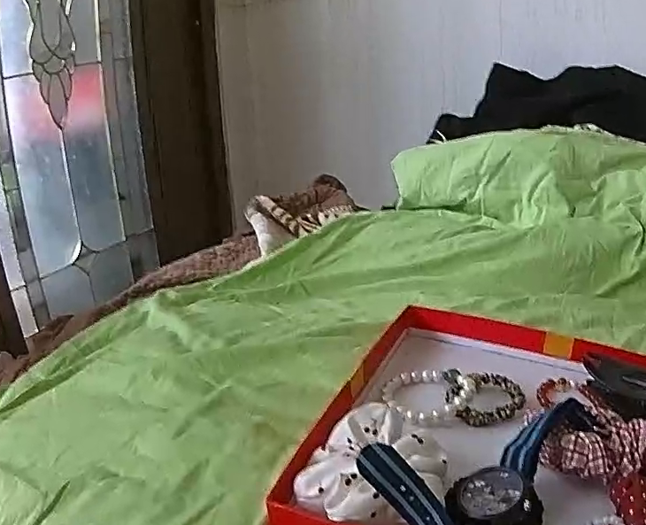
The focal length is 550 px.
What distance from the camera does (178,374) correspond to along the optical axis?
0.422 m

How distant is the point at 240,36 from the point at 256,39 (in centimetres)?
4.2

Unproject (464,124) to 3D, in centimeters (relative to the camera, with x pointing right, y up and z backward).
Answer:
(22.7, 23.8, -87.0)

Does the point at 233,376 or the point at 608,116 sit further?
the point at 608,116

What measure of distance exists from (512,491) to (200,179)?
1.090 metres

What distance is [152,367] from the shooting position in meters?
0.428

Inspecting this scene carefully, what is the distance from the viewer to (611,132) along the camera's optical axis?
0.730 meters

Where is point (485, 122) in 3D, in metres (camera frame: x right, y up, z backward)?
(0.259, 0.240, -0.855)

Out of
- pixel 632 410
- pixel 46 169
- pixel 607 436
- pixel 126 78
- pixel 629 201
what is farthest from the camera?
pixel 126 78

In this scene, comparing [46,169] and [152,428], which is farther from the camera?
[46,169]

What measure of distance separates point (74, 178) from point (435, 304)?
29.00 inches

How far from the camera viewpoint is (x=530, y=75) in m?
0.841

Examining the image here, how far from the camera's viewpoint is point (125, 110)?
102.3 cm

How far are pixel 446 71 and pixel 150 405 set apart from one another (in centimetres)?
88.2

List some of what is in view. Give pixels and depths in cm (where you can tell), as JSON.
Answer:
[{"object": "glass-panelled wooden door", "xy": [51, 50]}, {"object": "striped strap", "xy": [409, 494], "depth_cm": 23.6}, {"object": "black garment", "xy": [573, 104], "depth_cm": 76.6}, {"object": "white scrunchie", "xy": [334, 487], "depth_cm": 25.1}]

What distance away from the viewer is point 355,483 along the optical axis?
249 mm

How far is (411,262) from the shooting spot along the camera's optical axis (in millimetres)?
628

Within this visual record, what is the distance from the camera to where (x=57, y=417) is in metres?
0.384
